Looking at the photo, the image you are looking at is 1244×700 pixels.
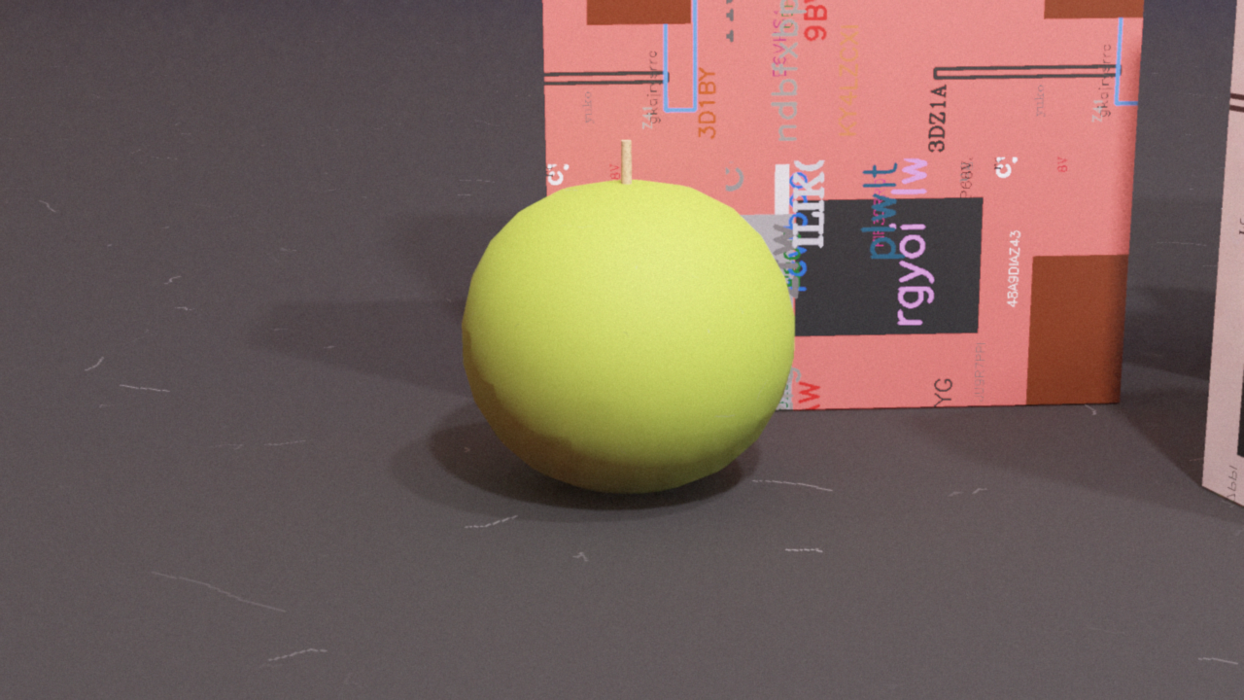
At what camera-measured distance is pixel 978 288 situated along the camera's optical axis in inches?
19.47

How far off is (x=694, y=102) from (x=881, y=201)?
5.8 centimetres

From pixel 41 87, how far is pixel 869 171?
3.498 ft

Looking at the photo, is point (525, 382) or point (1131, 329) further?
point (1131, 329)

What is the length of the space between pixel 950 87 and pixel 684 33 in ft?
0.24

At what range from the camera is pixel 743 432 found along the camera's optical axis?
1.366ft

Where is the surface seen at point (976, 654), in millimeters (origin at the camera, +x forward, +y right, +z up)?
(341, 67, -58)

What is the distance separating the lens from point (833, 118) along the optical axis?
18.96 inches

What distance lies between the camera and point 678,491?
43.6 centimetres

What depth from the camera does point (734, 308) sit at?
40.3 centimetres

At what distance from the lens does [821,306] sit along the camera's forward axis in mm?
494

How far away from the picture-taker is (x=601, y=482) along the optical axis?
417mm

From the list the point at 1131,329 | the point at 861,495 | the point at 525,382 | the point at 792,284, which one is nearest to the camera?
the point at 525,382

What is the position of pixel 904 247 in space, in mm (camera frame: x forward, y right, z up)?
(491, 77, 28)

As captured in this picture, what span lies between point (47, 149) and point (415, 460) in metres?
0.67

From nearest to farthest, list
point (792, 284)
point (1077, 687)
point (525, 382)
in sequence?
point (1077, 687)
point (525, 382)
point (792, 284)

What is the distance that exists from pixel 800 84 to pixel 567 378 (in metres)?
0.13

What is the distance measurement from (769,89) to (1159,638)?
7.60 inches

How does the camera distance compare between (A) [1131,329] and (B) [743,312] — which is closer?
(B) [743,312]

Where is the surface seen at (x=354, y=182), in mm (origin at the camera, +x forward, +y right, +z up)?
(915, -137, 86)

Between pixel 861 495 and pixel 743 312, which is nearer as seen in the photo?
pixel 743 312

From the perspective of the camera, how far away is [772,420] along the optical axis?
1.620 ft

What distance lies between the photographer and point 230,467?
458 millimetres
